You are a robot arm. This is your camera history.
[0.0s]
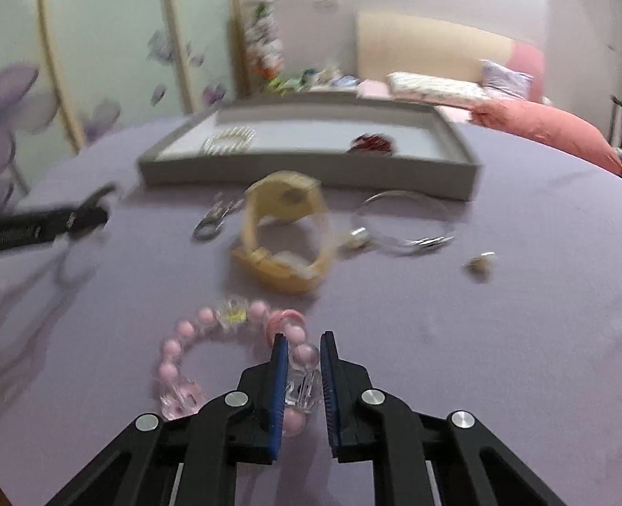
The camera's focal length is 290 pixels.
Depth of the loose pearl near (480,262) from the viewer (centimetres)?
16.6 cm

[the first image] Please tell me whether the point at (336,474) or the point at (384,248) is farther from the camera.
the point at (384,248)

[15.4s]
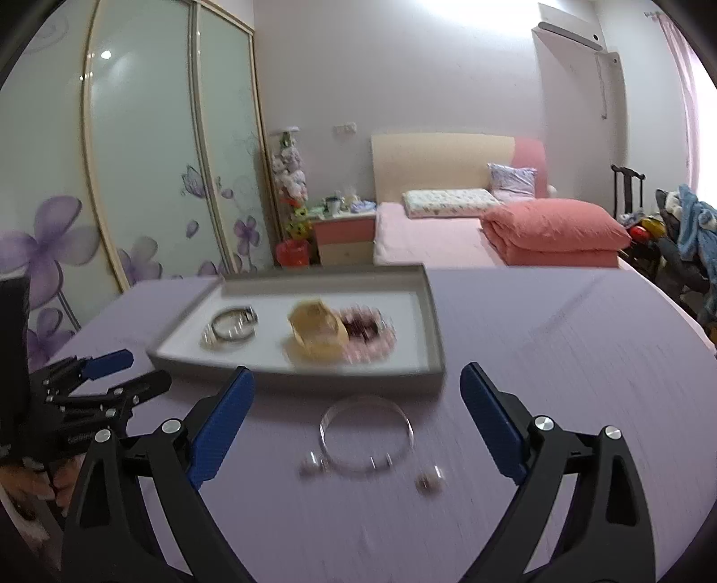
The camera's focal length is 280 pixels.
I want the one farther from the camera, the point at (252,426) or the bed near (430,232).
the bed near (430,232)

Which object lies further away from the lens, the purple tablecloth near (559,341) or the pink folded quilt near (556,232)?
the pink folded quilt

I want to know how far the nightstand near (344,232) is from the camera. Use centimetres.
200.4 cm

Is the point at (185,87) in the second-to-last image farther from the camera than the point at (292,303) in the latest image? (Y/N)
Y

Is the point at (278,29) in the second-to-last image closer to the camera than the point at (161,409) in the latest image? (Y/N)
N

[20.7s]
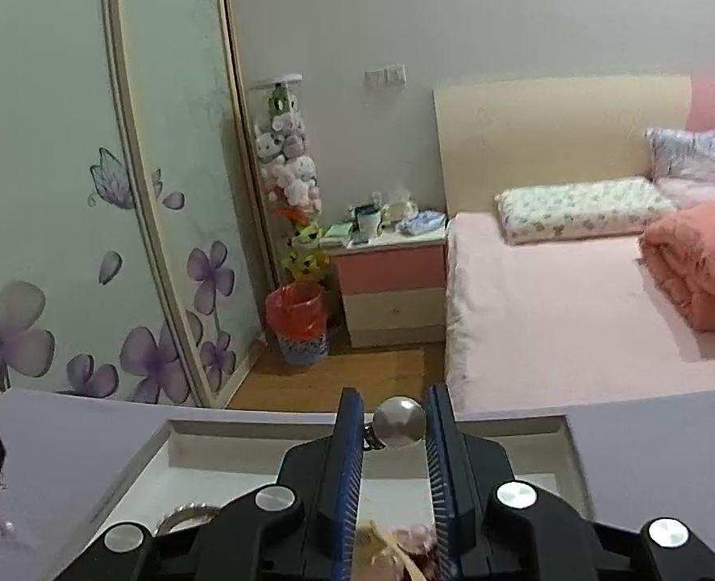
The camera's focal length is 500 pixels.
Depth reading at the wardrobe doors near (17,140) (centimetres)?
98.6 cm

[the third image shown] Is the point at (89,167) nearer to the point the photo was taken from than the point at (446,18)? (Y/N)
Y

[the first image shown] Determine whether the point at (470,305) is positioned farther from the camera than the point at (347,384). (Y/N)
Y

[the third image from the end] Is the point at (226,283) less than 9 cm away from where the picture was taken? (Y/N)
N

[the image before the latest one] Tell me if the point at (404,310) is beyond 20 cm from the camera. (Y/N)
Y

